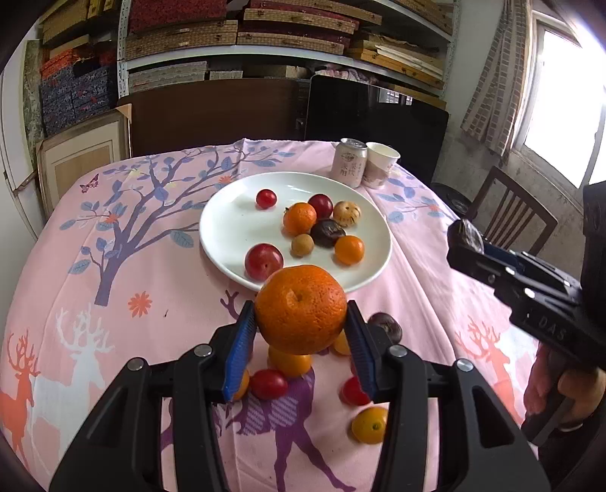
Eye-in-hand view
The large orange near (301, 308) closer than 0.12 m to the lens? Yes.
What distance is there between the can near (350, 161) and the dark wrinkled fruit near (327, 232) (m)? 0.187
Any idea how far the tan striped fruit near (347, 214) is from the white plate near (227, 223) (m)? 0.169
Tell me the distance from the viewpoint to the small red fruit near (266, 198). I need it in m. 0.338
